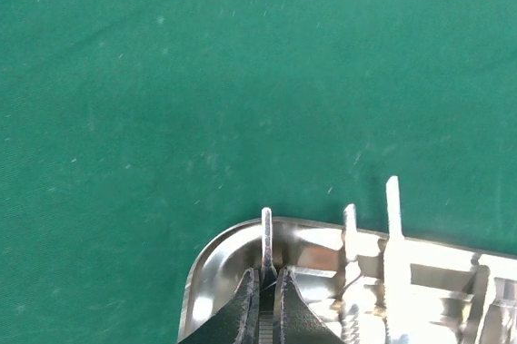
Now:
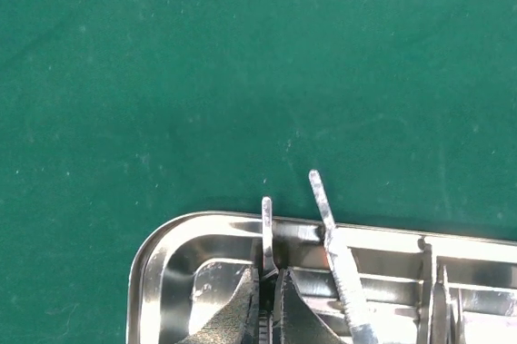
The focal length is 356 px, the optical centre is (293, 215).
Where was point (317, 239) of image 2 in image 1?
[378, 250]
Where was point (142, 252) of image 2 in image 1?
[202, 254]
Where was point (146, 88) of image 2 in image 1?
[220, 87]
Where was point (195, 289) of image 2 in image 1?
hidden
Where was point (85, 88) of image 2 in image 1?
[155, 80]
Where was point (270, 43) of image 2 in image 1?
[349, 55]
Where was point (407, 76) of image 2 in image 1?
[476, 101]
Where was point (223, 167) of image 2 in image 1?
[290, 173]
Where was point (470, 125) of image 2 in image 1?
out of view
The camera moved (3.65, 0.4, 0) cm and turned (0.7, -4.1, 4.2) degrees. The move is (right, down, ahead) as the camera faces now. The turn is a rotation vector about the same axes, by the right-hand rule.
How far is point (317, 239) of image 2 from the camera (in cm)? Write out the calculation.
Match in image 1: (378, 250)
Lens distortion: small
Without the rotation = (378, 250) rotated by (-0.7, 4.1, -4.2) degrees = (408, 248)
Parallax in x = 408 − 317 = 91 px
Pixels from centre = 408 − 293 = 115 px
Depth = (focal length × move right − pixels from centre × move ahead) / parallax = (356 × 3.65 − 115 × 0) / 91 = (1299.4 − 0) / 91 = 1299.4 / 91 = 14.3 cm
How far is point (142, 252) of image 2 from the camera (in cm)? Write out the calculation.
Match in image 1: (202, 254)
Lens distortion: small
Without the rotation = (202, 254) rotated by (-0.7, 4.1, -4.2) degrees = (232, 263)
Parallax in x = 232 − 142 = 90 px
Pixels from centre = 232 − 293 = -61 px
Depth = (focal length × move right − pixels from centre × move ahead) / parallax = (356 × 3.65 − (-61) × 0) / 90 = (1299.4 − 0) / 90 = 1299.4 / 90 = 14.4 cm
